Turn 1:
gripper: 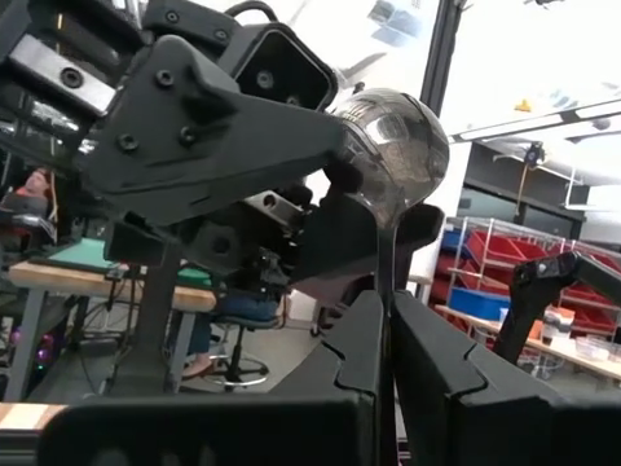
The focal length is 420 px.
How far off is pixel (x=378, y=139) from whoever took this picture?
4.5 in
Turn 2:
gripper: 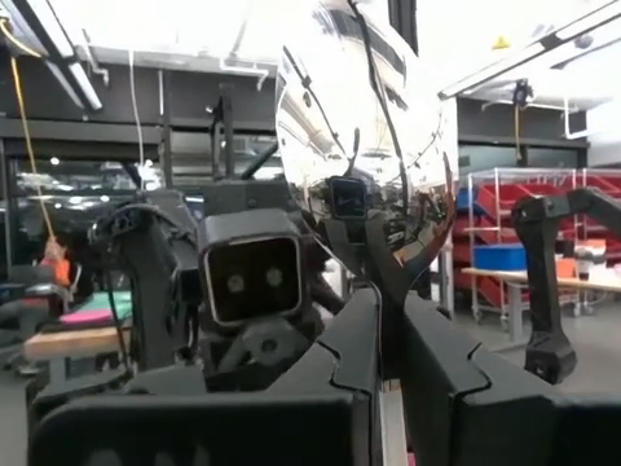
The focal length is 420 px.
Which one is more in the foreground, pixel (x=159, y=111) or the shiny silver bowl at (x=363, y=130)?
the shiny silver bowl at (x=363, y=130)
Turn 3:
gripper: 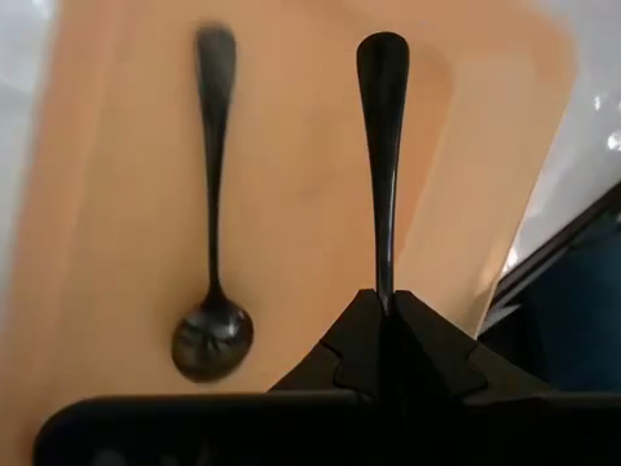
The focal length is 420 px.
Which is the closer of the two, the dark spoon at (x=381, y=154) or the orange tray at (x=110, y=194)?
the dark spoon
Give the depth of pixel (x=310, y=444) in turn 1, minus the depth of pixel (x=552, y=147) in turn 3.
-8.7 in
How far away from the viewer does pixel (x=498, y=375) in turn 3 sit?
2.4 in
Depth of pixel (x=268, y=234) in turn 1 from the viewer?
7.2 in
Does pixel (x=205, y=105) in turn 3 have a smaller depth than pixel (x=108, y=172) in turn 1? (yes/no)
no
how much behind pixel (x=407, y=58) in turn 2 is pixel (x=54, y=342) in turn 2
58.9 in
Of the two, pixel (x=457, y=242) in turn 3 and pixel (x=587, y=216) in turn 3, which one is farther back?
pixel (x=587, y=216) in turn 3
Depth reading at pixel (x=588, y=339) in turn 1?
109.3 in
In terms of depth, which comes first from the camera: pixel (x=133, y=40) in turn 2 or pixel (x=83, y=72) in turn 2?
pixel (x=83, y=72) in turn 2
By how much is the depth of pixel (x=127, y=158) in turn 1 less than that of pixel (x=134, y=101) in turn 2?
169.5 in
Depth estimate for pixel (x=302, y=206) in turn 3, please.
7.7 in
